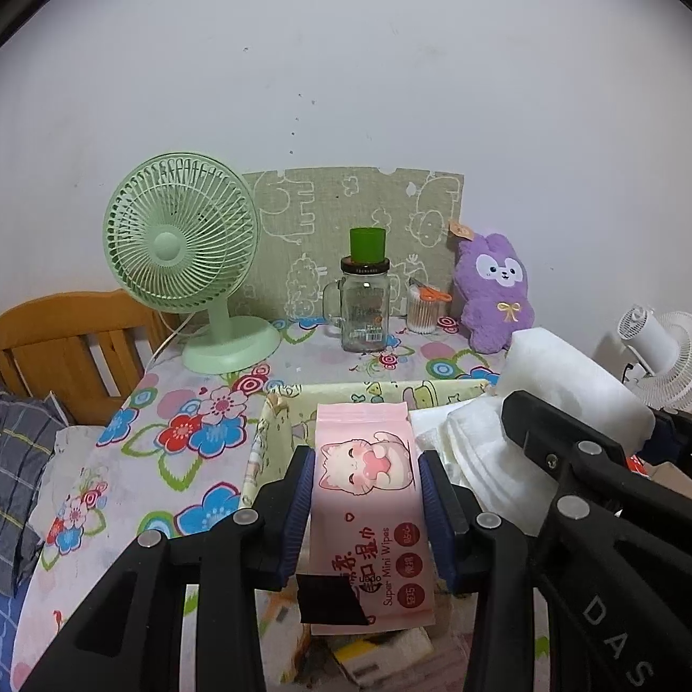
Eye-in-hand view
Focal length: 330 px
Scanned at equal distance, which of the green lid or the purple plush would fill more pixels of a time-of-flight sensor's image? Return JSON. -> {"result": "the purple plush"}
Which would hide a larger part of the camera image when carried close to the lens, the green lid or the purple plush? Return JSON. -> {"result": "the purple plush"}
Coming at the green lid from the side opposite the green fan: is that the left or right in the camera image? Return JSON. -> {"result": "right"}
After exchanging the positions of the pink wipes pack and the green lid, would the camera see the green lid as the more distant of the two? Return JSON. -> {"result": "no"}
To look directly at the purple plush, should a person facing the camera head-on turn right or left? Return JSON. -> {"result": "left"}
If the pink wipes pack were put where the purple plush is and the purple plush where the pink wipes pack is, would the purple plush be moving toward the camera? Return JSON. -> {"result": "yes"}
